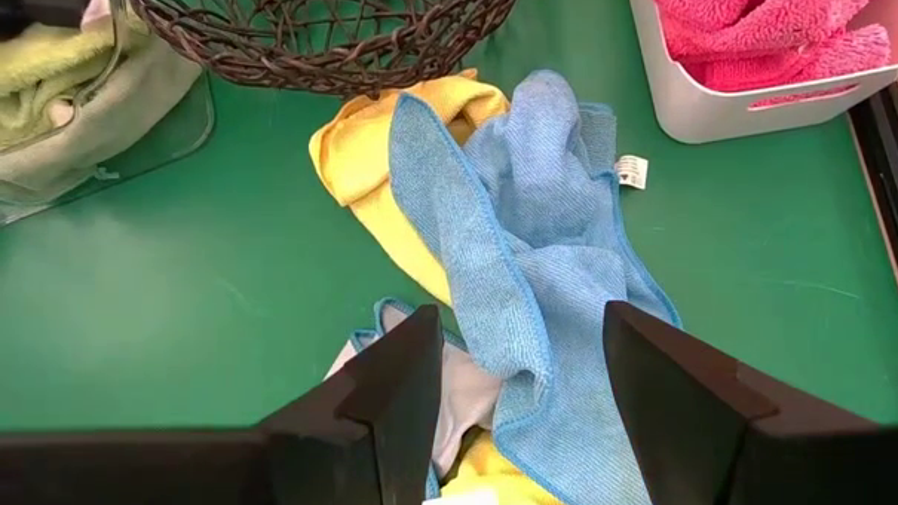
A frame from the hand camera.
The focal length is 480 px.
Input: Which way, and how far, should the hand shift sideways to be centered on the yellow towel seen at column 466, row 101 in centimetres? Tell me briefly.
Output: Around 1.4 cm to the left.
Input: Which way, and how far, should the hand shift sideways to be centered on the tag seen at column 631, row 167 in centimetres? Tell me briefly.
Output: Around 9.8 cm to the right.
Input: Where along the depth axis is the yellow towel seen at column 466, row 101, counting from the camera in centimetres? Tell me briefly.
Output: Roughly 30.4 cm from the viewpoint.
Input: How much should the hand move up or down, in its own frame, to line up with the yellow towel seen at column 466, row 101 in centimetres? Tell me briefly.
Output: 3.6 cm up.
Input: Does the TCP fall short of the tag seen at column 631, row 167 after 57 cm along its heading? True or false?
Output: false
